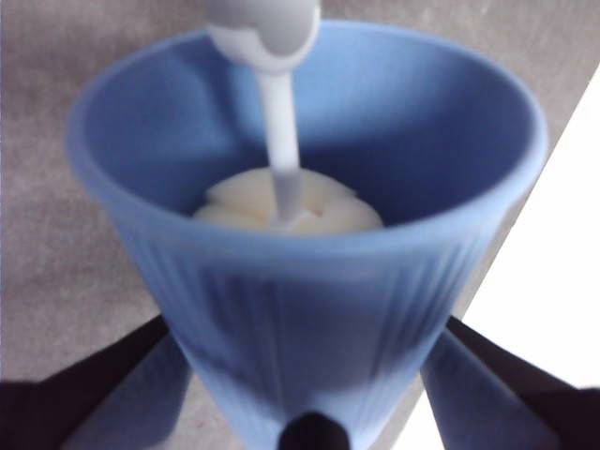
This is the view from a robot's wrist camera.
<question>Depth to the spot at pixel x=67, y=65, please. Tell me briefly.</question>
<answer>In camera coordinates, the spot at pixel x=67, y=65 has a depth of 14.4 centimeters.</answer>
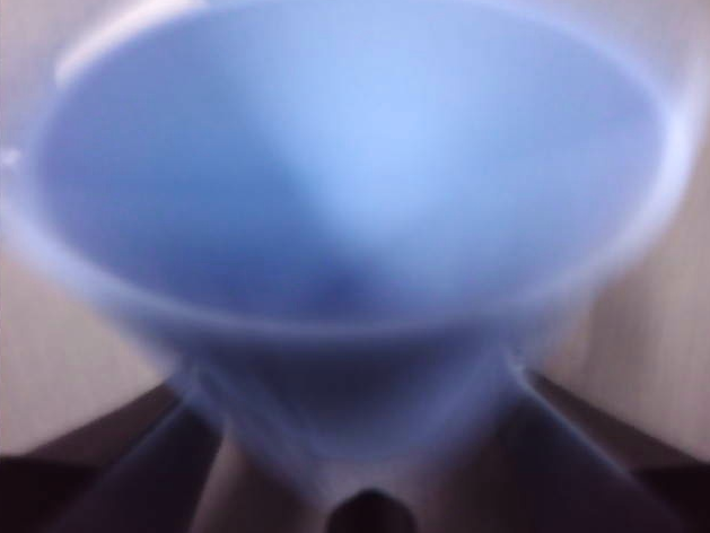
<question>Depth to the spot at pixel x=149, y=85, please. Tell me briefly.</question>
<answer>In camera coordinates, the spot at pixel x=149, y=85 has a depth of 19.7 centimeters.</answer>
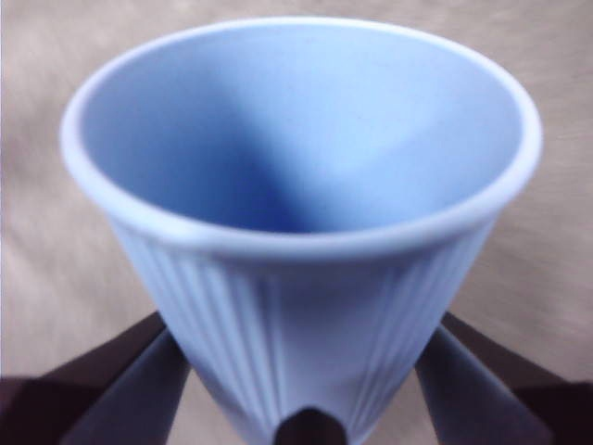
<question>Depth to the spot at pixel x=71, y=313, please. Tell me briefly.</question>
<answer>In camera coordinates, the spot at pixel x=71, y=313 has a depth of 22.9 centimeters.</answer>
